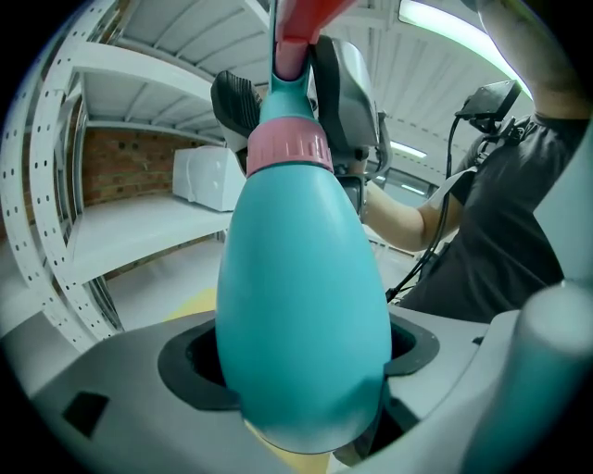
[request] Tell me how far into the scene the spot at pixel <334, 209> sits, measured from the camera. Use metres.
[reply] 0.064
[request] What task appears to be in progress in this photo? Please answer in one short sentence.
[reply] A teal spray bottle is being handled with a gripper.
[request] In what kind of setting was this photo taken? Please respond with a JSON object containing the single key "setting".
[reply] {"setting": "indoor room with white metal shelving"}
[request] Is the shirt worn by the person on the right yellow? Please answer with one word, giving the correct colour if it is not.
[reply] Black
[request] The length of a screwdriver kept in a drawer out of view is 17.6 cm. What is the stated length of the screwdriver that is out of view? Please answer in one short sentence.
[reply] The screwdriver is 17.6 cm long.
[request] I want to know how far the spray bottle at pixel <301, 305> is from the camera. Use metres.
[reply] 0.048
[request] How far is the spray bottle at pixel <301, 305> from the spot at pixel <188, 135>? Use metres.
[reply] 1.161
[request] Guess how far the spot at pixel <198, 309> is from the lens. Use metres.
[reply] 0.417
